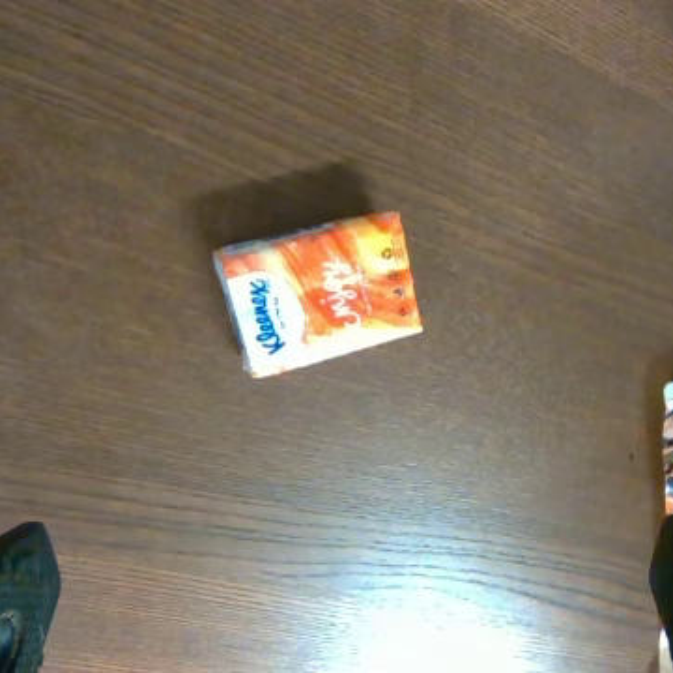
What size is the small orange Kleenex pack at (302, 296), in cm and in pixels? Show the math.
Actual size ≈ 7.4 cm
Endpoints: (231, 315), (409, 270)
Size in pixels = sqrt((409 - 231)^2 + (315 - 270)^2) = 184 px
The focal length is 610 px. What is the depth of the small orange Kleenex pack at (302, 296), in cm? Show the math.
Depth = focal length * actual size / size in pixels = 610 * 7.4 / 184 = 24.5 cm
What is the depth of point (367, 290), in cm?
24.6
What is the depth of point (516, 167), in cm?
28.7
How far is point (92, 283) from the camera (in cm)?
24.6
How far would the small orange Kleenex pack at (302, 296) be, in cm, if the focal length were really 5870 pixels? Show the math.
Depth = focal length * actual size / size in pixels = 5870 * 7.4 / 184 = 236.1 cm
